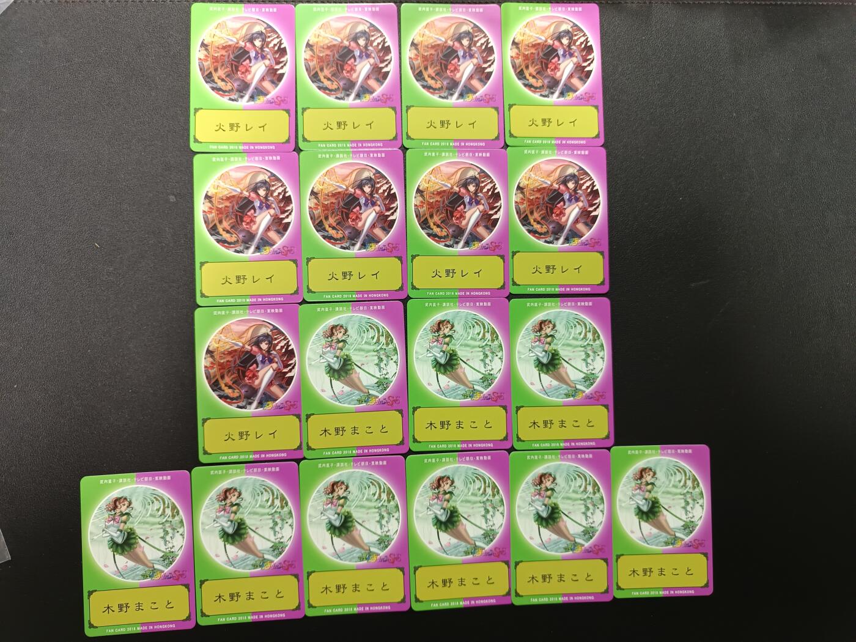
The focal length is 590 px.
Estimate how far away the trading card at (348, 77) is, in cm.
34.7
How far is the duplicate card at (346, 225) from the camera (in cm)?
34.4
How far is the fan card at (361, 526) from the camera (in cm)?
33.9
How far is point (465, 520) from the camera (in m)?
0.343
